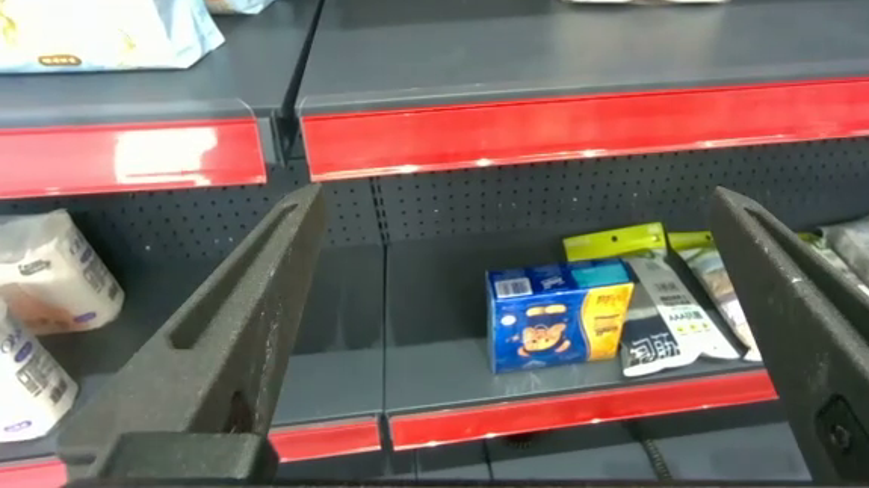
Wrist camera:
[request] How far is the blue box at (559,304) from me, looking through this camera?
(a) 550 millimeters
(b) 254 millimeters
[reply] (a)
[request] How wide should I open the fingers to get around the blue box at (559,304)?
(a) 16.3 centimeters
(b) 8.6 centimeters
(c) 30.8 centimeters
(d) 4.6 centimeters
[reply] (a)
